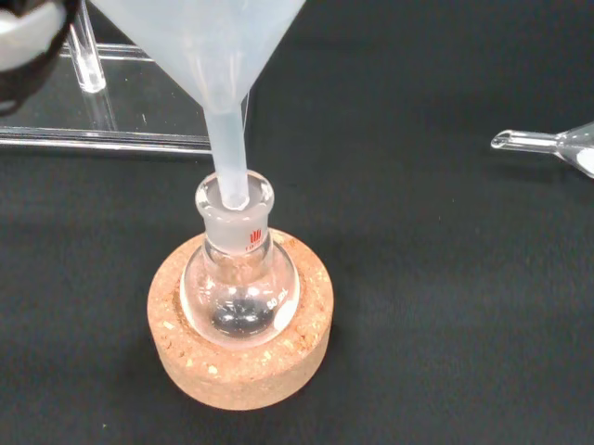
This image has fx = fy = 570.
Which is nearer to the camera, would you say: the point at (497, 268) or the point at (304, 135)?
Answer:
the point at (497, 268)
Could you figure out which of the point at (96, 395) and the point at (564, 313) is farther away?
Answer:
the point at (564, 313)
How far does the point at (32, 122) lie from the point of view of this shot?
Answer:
34.7 centimetres
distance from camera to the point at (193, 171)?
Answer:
32.9 centimetres
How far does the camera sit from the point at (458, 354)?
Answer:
25.9 centimetres
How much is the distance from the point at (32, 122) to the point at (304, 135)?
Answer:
16.6 centimetres
